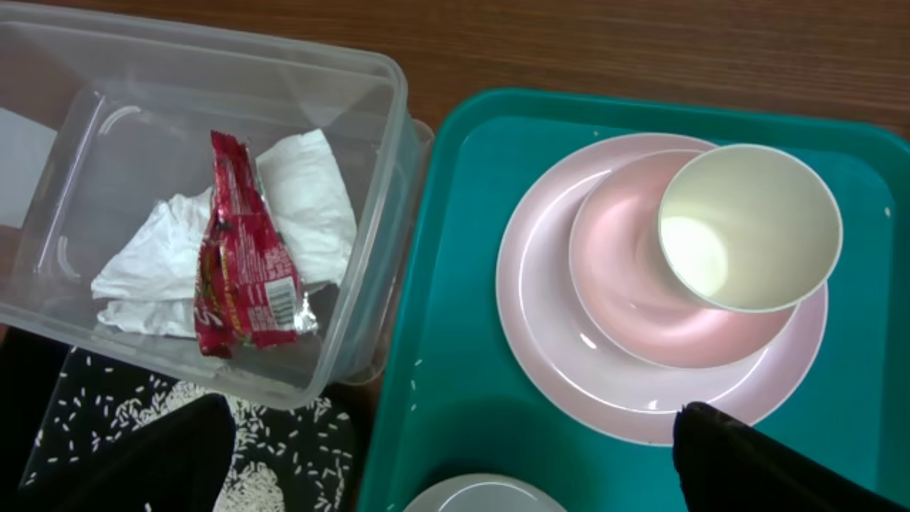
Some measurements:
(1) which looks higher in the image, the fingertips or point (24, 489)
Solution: the fingertips
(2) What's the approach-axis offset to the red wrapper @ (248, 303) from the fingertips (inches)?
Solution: 6.4 inches
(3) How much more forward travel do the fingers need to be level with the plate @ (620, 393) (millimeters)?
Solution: 142 millimeters
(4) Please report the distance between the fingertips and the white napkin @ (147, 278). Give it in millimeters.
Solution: 267 millimeters
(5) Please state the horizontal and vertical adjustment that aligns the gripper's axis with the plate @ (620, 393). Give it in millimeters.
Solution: right by 100 millimeters / down by 124 millimeters
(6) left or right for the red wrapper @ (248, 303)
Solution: left
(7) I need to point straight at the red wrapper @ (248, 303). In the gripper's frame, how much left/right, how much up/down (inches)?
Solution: left by 4.9 inches / down by 2.9 inches
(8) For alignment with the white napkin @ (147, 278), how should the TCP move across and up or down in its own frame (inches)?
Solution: left by 7.5 inches / down by 2.5 inches
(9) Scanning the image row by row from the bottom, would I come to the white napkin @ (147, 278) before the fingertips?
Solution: no
